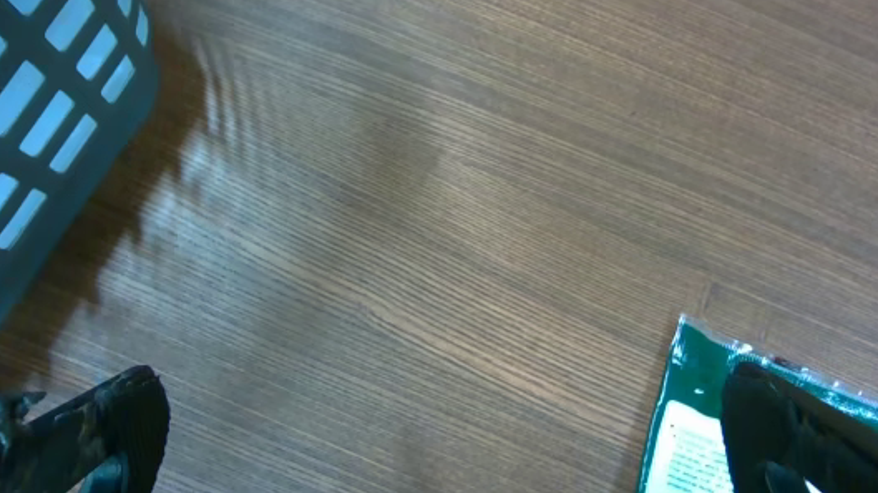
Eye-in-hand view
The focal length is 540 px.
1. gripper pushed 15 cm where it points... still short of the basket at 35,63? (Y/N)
N.
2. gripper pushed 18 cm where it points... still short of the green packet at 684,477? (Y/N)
N.
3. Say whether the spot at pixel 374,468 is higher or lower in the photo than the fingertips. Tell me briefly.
In the photo, the spot at pixel 374,468 appears lower than the fingertips.
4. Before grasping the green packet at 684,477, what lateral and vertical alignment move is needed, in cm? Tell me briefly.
Shift it 11.4 cm to the right and 15.7 cm down.
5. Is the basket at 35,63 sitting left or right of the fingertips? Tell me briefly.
Left, as far as I can tell.
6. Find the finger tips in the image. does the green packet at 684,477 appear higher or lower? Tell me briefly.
The green packet at 684,477 is lower in the image.
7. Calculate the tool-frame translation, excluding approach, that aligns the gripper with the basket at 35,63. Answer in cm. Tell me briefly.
Shift 14.3 cm to the left and 3.5 cm up.
